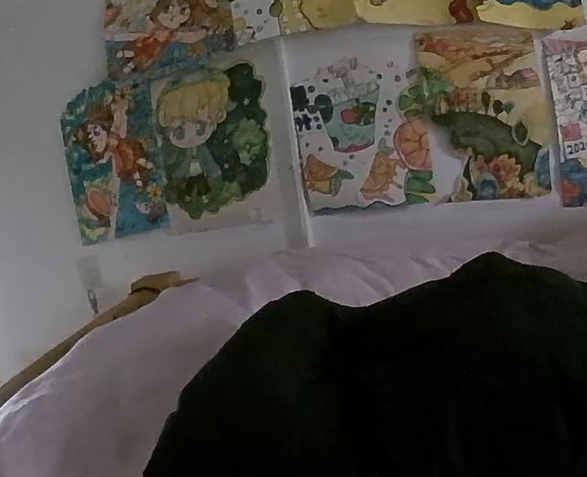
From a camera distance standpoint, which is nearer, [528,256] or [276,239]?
[528,256]

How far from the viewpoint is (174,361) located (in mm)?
446

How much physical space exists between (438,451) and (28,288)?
117.4cm

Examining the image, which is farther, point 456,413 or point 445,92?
point 445,92

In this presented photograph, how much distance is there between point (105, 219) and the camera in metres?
1.05

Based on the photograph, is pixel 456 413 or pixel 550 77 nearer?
pixel 456 413

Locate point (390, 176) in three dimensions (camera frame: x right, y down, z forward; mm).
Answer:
(188, -127, 936)

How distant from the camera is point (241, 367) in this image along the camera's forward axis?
30.6 cm

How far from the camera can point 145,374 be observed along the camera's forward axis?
423mm

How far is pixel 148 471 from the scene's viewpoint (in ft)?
0.81

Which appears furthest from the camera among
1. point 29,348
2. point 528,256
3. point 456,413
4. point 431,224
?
point 29,348

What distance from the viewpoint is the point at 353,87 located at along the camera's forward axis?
3.030 feet

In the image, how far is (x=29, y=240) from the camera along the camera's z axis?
1090mm

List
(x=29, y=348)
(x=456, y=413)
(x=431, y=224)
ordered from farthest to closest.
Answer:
(x=29, y=348), (x=431, y=224), (x=456, y=413)

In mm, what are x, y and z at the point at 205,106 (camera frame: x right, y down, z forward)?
(-181, -280, 971)

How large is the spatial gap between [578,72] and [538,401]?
0.90m

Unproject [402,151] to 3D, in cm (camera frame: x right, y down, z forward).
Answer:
(21.0, -17.7, 92.9)

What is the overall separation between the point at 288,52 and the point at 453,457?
86.9 centimetres

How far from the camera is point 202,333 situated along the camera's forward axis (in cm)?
50.9

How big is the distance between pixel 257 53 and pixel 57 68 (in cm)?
49.0

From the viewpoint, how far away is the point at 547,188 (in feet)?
2.93

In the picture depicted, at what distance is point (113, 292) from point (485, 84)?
929 mm

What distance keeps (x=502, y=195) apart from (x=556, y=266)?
225 millimetres
